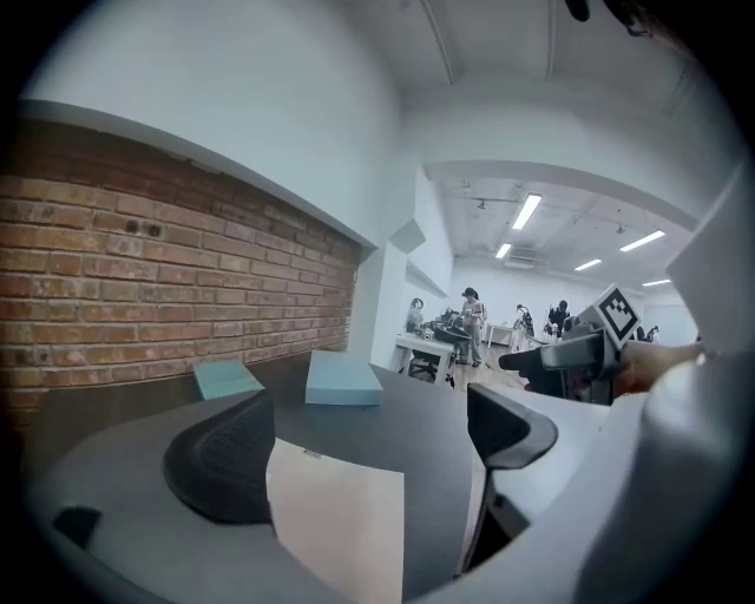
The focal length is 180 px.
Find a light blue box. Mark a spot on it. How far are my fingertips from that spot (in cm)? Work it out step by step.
Where the fingertips would meet: pixel (383, 384), depth ≈ 11.0 cm
Light blue box: pixel (339, 378), depth ≈ 55.4 cm
Ahead = object depth − fingertip depth = 55.4 − 11.0 = 44.4 cm
Right of the fingertips ≈ -11.5 cm
Down from the fingertips ≈ 19.4 cm
Straight-line distance = √(ahead² + right² + down²) = √(44.4² + (-11.5)² + 19.4²) = 49.8 cm
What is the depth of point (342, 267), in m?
1.06
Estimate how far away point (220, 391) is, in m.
0.36
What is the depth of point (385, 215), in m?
1.09
